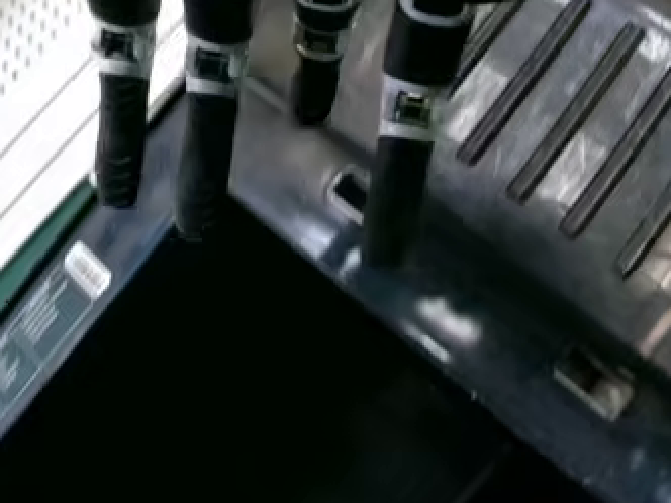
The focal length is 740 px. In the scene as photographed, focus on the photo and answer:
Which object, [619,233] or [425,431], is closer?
[619,233]

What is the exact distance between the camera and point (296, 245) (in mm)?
248

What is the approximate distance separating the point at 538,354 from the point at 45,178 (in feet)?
2.216

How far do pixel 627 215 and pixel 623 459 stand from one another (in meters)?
0.074

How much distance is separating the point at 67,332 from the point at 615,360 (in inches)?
7.40

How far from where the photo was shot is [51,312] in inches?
10.47

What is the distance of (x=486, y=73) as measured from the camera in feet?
0.689

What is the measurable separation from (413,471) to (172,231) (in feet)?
1.081

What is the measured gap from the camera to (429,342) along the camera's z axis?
0.761 ft

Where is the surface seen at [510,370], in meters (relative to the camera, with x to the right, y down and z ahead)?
(0.053, 0.037, 0.223)

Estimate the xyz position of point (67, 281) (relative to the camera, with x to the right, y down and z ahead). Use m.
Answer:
(-0.099, 0.013, 0.266)

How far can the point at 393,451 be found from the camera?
1.727 ft

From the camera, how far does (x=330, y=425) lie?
54.0cm

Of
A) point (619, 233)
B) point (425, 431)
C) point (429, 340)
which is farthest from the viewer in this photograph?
point (425, 431)

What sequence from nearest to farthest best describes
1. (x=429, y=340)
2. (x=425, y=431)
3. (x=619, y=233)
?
1. (x=619, y=233)
2. (x=429, y=340)
3. (x=425, y=431)

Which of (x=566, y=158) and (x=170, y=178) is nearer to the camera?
(x=566, y=158)

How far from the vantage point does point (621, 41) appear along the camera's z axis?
0.657 ft

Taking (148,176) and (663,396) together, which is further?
(148,176)

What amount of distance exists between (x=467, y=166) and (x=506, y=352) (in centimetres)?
6.0

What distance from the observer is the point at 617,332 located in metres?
0.187

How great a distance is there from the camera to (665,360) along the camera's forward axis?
182 mm

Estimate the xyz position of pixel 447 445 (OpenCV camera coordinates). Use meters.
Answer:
(0.080, 0.138, 0.517)

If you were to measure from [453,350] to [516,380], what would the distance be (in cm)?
2.2
